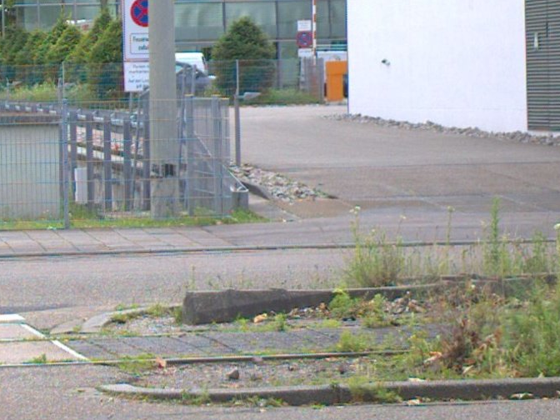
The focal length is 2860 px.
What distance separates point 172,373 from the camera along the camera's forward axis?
15.3m

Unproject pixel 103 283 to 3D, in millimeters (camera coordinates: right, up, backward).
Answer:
(-1369, -573, -22164)

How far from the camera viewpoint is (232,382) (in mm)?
14987

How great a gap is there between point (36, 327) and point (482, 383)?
4.39 m

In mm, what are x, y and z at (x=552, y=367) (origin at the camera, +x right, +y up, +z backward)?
(1340, -765, -14209)

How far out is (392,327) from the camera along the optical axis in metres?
17.2

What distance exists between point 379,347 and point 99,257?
9868mm

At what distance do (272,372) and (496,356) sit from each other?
4.31 ft

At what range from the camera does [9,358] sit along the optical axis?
52.5 ft

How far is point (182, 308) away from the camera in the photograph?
18.9 metres

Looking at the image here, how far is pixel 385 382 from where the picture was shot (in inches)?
569

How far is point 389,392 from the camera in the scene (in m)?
13.2

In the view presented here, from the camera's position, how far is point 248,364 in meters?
15.6

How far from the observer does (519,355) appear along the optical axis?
47.8 feet

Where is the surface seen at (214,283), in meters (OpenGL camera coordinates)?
(-0.51, -0.57, -22.08)
